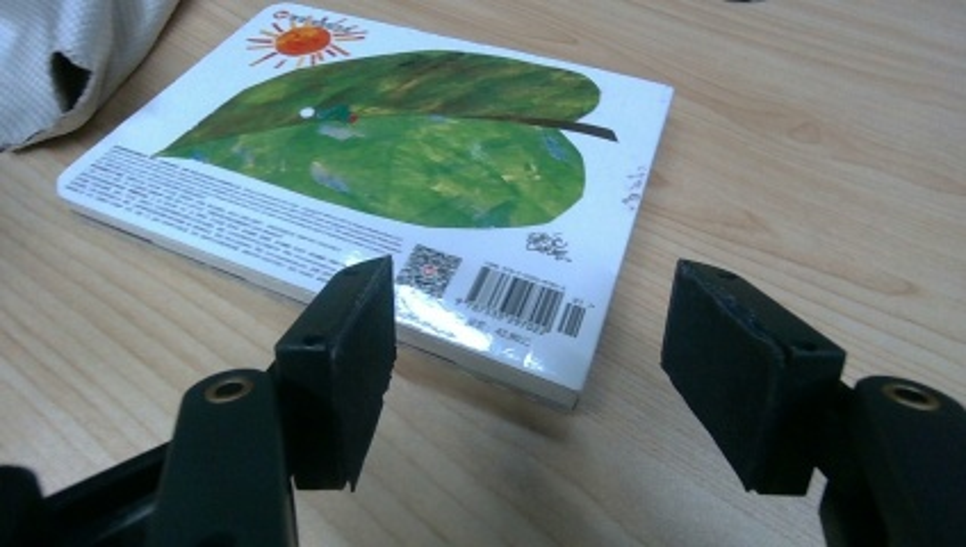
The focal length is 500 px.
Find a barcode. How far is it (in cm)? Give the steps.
Position in the image: (518, 301)
Endpoints: (472, 286), (557, 314)
Size in the image = √((557 - 472)² + (314 - 286)²) = 89 px
Real size ≈ 2.4 cm
Distance = focal length × real size / size in the image = 500 × 2.4 / 89 = 13.5 cm
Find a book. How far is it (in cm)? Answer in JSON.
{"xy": [356, 140], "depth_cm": 16.9}
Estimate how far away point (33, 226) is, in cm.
16.3
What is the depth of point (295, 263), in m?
0.141
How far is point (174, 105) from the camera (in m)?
0.181
